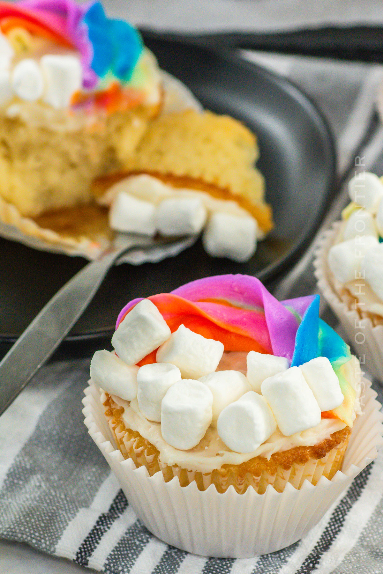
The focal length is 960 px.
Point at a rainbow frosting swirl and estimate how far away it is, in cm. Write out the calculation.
Position in the image: (255, 324)
Edge pixels: (137, 298), (348, 360)
Span in pixels = √((348 − 137)² + (360 − 298)²) = 220 px
Physical span ≈ 5.5 cm
Depth = focal length × physical span / span in pixels = 960 × 5.5 / 220 = 24.0 cm
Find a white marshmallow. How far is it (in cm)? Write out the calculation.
Position in the image: (186, 414)
Edge pixels: (178, 447), (193, 380)
Span in pixels = √((193 − 178)² + (447 − 380)²) = 69 px
Physical span ≈ 1.6 cm
Depth = focal length × physical span / span in pixels = 960 × 1.6 / 69 = 22.3 cm
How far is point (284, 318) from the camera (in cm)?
23.6
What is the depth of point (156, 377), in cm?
22.1
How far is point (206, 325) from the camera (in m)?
0.240
